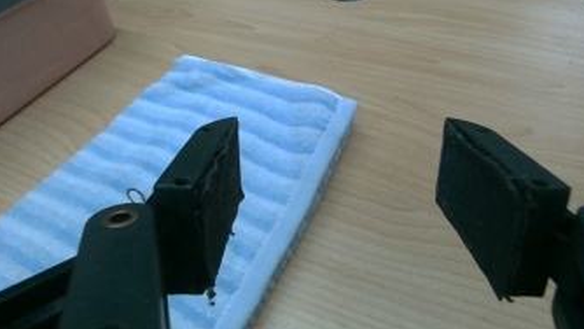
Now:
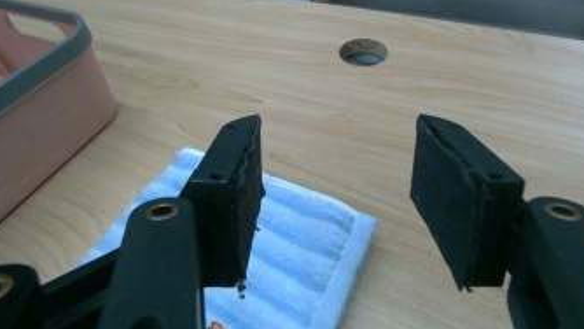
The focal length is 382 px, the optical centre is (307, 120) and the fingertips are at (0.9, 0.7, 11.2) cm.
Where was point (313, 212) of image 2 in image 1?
[302, 97]
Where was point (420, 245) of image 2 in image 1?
[395, 130]
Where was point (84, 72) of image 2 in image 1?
out of view
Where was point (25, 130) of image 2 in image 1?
[33, 31]
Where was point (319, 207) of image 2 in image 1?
[307, 93]
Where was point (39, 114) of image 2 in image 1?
[46, 19]
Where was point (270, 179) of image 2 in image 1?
[262, 76]
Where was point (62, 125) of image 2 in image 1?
[65, 34]
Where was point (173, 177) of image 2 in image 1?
[172, 79]
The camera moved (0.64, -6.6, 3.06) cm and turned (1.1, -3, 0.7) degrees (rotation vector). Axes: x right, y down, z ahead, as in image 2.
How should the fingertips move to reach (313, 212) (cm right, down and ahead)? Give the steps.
Match in image 1: (302, 97)
Lens distortion: small
Corrected for the turn = (302, 97) rotated by (-1.1, 3, -0.7) degrees = (322, 104)
Parallax in y = 104 - 212 = -108 px
Pixels from centre = 104 - 120 = -16 px
Depth = (focal length × move down - pixels from centre × move ahead) / parallax = (382 × (-6.6) - (-16) × 3.06) / (-108) = (-2521.2 - (-48.96)) / (-108) = -2472.24 / (-108) = 22.9 cm
Right of the camera = (x - centre x) × depth / focal length = (313 - 307) × 22.9 / 382 = 0.4 cm
Down from the camera = (y - centre y) × depth / focal length = (212 - 120) × 22.9 / 382 = 5.5 cm
From the fingertips = (right, down, depth) - fingertips = (0.4, 5.5, 22.9) - (0.9, 0.7, 11.2) = (-0.5, 4.8, 11.7) cm
Would closing now pinch that exact spot? no
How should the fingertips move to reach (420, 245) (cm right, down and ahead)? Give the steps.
Match in image 1: (395, 130)
Lens distortion: small
Corrected for the turn = (395, 130) rotated by (-1.1, 3, -0.7) degrees = (417, 136)
Parallax in y = 136 - 245 = -109 px
Pixels from centre = 136 - 120 = 16 px
Depth = (focal length × move down - pixels from centre × move ahead) / parallax = (382 × (-6.6) - 16 × 3.06) / (-109) = (-2521.2 - 48.96) / (-109) = -2570.16 / (-109) = 23.6 cm
Right of the camera = (x - centre x) × depth / focal length = (420 - 307) × 23.6 / 382 = 7.0 cm
Down from the camera = (y - centre y) × depth / focal length = (245 - 120) × 23.6 / 382 = 7.7 cm
From the fingertips = (right, down, depth) - fingertips = (7.0, 7.7, 23.6) - (0.9, 0.7, 11.2) = (6.1, 7.0, 12.4) cm
Would closing now pinch that exact spot? no
